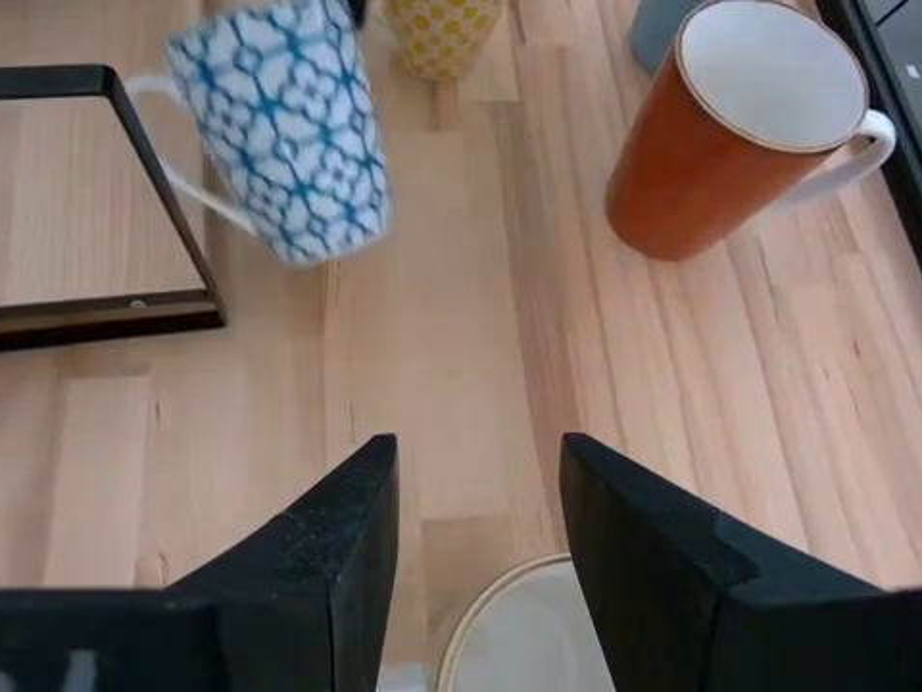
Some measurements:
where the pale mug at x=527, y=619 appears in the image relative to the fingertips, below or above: Below.
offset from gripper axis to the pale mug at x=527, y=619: Right 3.5 cm and down 17.6 cm.
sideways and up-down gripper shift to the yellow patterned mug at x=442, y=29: Left 0.6 cm and up 10.3 cm.
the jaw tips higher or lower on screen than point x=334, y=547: Higher.
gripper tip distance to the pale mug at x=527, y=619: 22.9 cm.
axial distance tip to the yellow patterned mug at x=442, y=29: 31.1 cm.
